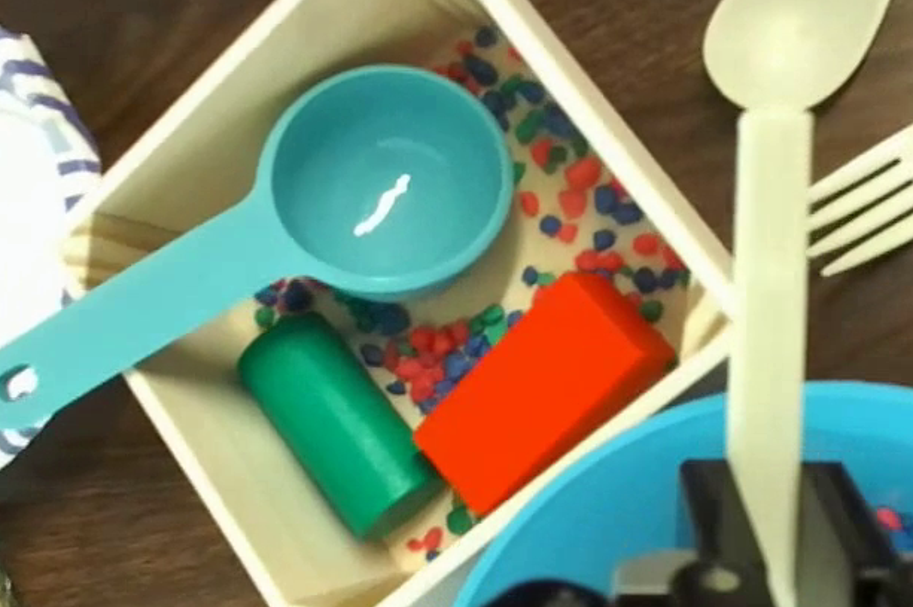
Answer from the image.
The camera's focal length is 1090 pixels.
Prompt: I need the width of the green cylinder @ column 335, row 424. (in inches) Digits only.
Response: 1.1

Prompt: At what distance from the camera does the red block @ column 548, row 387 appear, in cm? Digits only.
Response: 26.2

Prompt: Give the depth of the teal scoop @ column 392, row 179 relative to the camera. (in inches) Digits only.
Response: 11.1

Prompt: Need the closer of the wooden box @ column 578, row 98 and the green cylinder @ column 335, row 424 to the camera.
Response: wooden box

